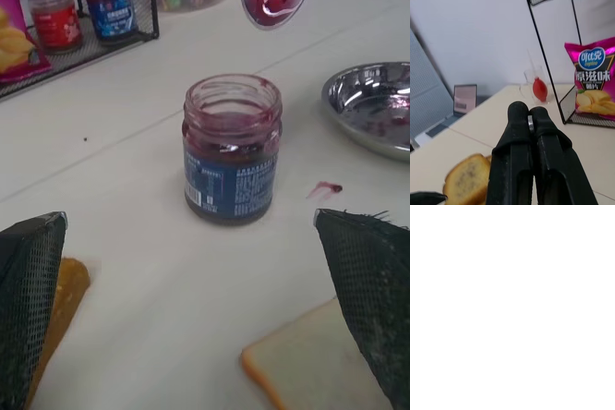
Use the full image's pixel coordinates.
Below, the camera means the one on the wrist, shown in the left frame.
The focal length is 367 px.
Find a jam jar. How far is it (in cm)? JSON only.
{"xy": [231, 146], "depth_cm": 19.2}
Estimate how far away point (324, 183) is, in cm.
25.3
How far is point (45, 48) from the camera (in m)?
0.467
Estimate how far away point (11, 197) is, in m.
0.272
